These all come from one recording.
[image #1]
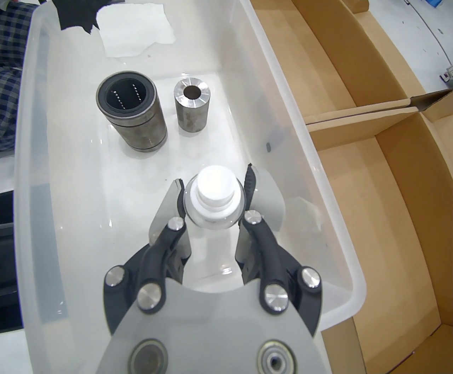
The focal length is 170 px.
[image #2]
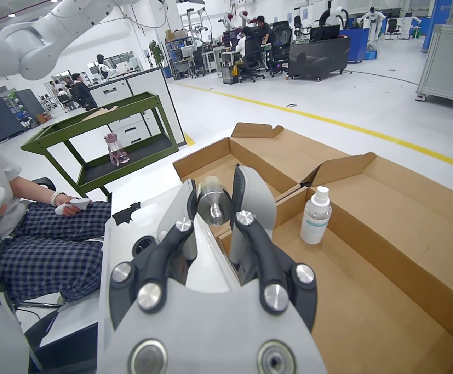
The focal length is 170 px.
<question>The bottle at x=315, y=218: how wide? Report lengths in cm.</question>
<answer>4.0cm or so.</answer>
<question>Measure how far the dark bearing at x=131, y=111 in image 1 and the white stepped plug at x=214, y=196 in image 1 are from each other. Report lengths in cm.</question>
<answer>About 11.1cm.</answer>
